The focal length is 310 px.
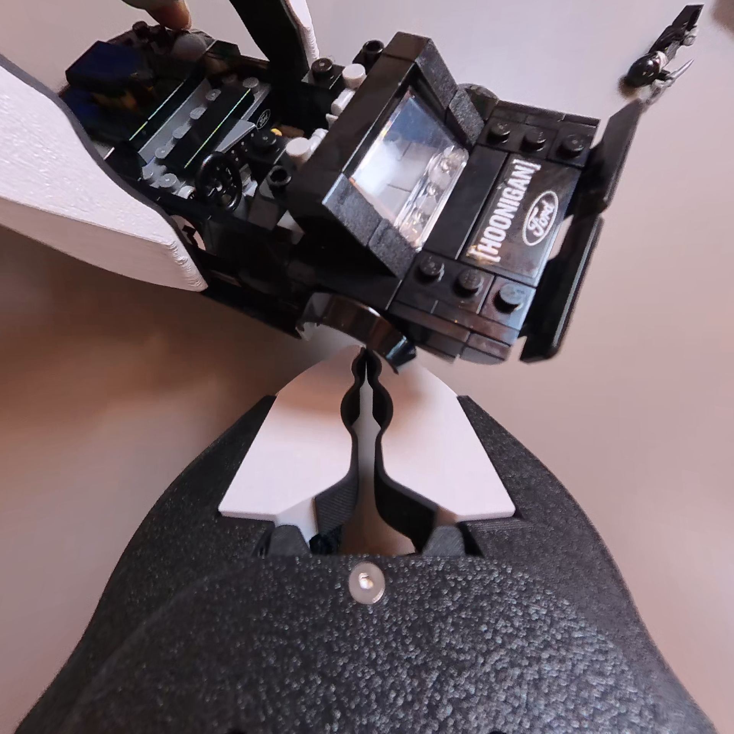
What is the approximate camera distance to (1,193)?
2.04 inches

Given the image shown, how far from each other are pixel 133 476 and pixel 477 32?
0.28 metres

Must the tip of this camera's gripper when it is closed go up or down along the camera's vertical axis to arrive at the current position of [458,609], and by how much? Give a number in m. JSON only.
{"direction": "down", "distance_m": 0.045}

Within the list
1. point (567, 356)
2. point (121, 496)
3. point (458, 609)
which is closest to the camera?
point (458, 609)

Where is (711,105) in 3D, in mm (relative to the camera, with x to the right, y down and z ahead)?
(206, -156, 184)

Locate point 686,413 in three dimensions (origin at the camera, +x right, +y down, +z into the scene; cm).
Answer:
(19.2, 2.8, 18.5)

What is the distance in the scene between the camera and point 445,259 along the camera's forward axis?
0.215 ft

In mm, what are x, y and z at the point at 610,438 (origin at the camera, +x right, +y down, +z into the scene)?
(141, 41, 178)

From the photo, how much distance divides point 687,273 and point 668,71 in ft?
0.36

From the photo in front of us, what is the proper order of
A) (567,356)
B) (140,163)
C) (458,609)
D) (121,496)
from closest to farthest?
(458,609), (140,163), (121,496), (567,356)

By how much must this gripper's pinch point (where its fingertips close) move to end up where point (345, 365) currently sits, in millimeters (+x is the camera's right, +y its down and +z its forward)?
(-8, 8, -33)

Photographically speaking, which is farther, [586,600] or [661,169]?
[661,169]

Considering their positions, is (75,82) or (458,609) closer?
(458,609)

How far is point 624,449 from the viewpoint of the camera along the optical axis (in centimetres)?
18.0

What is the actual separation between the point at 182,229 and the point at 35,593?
7.08 inches

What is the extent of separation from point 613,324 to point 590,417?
5.5cm

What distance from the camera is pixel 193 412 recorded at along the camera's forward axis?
5.78 inches

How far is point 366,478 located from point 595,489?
13.4 cm

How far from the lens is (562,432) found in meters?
0.17

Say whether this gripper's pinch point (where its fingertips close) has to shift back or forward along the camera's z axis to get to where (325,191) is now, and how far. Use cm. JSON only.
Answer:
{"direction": "back", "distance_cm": 9.1}

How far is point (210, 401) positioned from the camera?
14.8 cm

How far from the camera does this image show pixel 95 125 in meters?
0.08

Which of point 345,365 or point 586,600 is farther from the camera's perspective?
point 345,365

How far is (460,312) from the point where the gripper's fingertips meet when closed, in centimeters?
8.5

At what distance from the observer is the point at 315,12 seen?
0.15m

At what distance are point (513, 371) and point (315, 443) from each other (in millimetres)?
131

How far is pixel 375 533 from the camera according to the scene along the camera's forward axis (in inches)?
6.29
